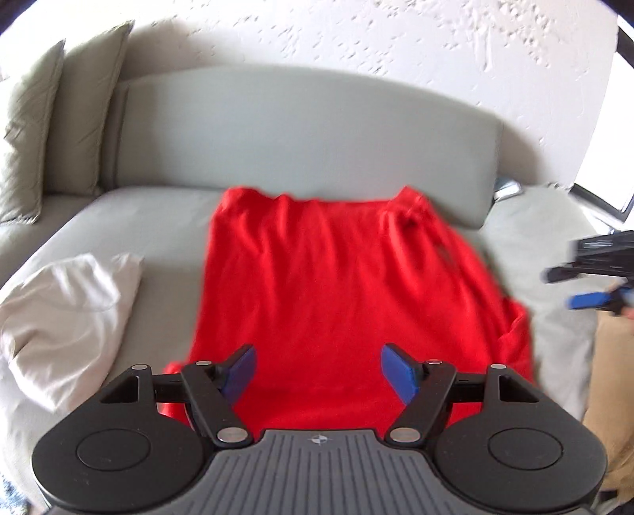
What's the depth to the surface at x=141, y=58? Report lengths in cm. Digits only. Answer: 51.9
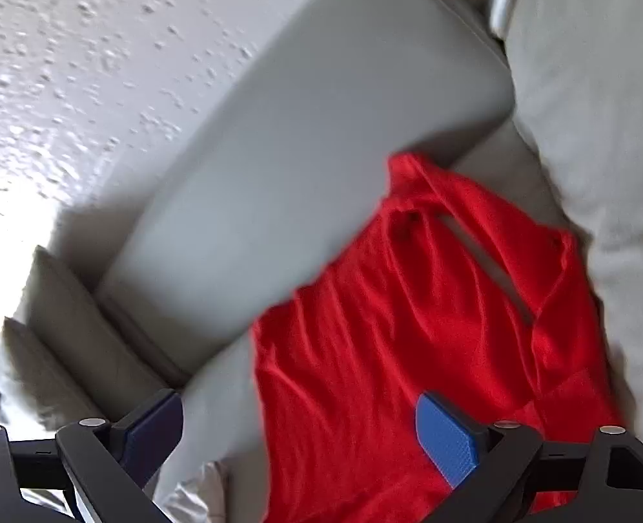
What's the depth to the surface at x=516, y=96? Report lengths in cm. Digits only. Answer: 48.1
